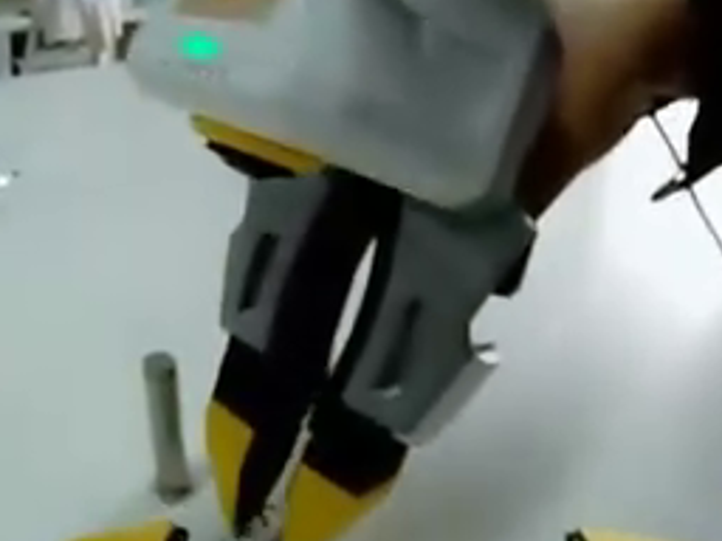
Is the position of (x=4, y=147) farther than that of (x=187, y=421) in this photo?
Yes

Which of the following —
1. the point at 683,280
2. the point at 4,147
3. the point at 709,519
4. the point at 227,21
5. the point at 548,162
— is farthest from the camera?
the point at 4,147

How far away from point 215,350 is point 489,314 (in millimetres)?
160

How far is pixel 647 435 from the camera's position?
25.6 centimetres

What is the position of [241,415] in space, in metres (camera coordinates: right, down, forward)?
(-0.037, 0.044, 0.176)

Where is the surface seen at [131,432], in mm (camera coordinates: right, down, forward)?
(-96, 67, 229)

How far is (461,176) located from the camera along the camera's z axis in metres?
0.106

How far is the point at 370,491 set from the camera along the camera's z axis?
15.6 centimetres

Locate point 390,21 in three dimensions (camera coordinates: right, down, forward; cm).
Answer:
(0.4, -4.0, 8.9)

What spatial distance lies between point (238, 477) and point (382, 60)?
13.8 centimetres

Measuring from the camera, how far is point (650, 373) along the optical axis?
30.3cm

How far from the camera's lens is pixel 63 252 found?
1.194ft

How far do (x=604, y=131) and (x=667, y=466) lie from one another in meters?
0.169

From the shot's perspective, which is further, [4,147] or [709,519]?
[4,147]

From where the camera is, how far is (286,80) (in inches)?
3.45

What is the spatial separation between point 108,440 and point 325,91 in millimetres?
193

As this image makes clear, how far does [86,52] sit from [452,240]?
280.4 cm

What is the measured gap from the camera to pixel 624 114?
0.159 meters

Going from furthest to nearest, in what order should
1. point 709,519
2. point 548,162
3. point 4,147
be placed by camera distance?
point 4,147, point 709,519, point 548,162

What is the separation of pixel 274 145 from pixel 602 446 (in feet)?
0.709

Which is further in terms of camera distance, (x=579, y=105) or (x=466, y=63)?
(x=579, y=105)

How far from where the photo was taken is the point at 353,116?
0.301ft

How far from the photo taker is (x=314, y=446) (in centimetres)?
16.1
